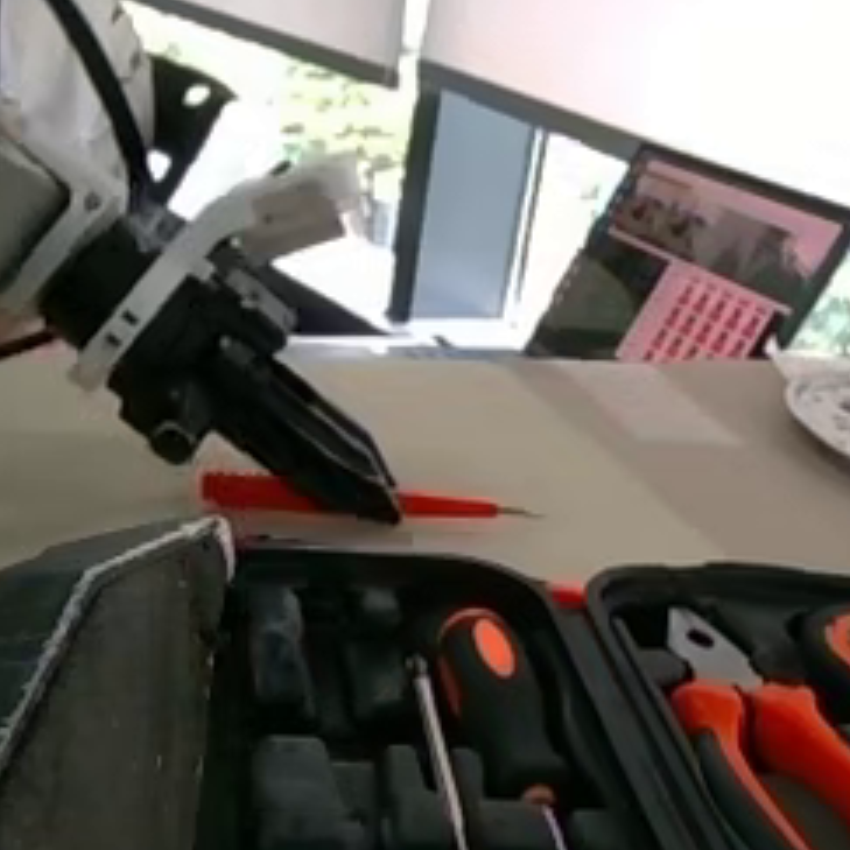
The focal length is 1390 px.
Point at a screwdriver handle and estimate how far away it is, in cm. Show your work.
Location: (491, 690)
Edge pixels: (462, 729), (540, 690)
Size in the image = sqrt((540 - 462)^2 + (729 - 690)^2) = 87 px
True size ≈ 2.4 cm
Depth = focal length * true size / size in the image = 1390 * 2.4 / 87 = 38.3 cm
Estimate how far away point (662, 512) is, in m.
0.577
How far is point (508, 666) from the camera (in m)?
0.377
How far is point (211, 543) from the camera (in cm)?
9.8
